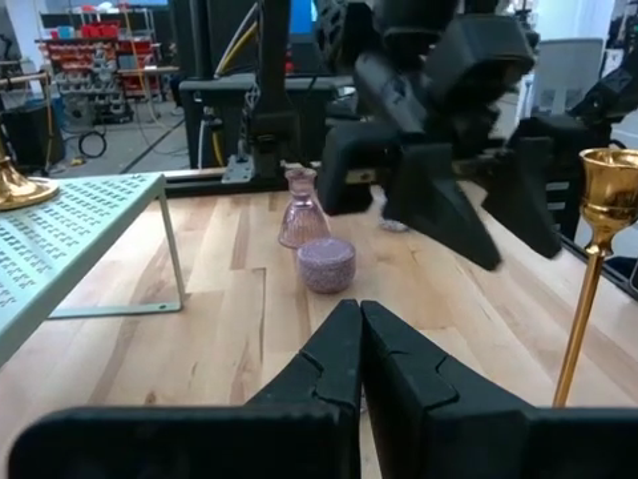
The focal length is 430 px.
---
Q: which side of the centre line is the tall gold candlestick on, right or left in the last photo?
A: Left
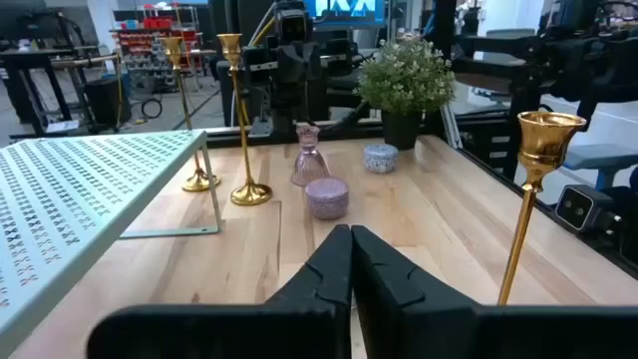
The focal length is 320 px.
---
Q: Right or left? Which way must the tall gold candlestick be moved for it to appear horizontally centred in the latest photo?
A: Left
